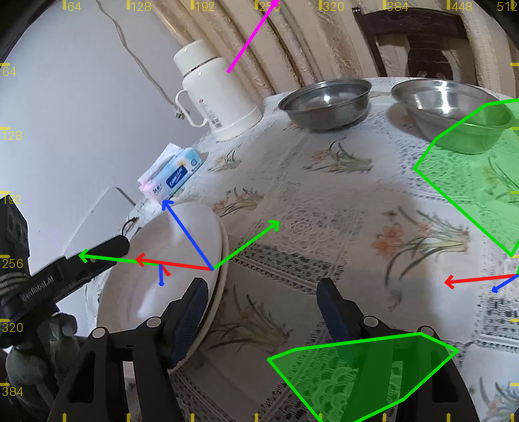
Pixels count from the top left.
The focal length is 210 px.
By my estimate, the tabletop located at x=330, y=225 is 16.1 cm from the camera.
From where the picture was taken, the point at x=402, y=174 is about 15.8 cm away.
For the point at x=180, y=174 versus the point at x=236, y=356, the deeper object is the point at x=180, y=174.
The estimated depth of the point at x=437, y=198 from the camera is 12.3 cm.
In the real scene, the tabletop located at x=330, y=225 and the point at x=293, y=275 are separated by 5.0 cm, point to point.
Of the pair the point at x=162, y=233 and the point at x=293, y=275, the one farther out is the point at x=162, y=233.
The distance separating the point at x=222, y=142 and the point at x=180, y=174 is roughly 12.4 cm.
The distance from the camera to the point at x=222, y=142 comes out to 43.9 cm.
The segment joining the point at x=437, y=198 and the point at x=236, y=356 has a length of 20.0 cm.
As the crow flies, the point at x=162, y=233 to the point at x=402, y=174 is 27.6 cm.
